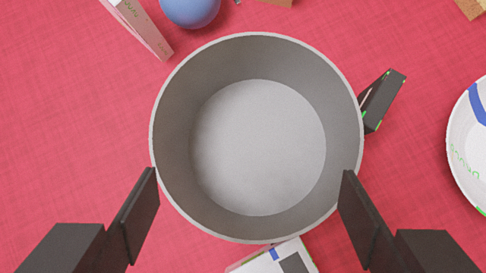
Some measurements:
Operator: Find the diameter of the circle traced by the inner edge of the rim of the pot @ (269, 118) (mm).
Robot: 132 mm.
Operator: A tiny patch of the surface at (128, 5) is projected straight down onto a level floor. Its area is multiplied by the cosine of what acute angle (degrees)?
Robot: 90 deg.
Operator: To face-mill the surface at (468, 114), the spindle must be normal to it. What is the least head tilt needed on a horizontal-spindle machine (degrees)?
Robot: 49 deg.
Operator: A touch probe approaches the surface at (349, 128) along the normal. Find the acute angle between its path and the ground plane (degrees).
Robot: 1 deg.
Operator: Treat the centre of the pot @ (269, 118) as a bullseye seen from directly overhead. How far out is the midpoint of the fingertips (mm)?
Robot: 32 mm.
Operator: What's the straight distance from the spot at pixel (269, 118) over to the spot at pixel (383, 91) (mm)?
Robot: 98 mm.
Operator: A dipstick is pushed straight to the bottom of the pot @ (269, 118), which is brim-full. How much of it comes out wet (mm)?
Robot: 79 mm.
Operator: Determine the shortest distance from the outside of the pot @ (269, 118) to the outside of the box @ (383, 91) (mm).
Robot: 5 mm.
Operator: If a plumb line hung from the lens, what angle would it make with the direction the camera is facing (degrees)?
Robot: 9 deg.
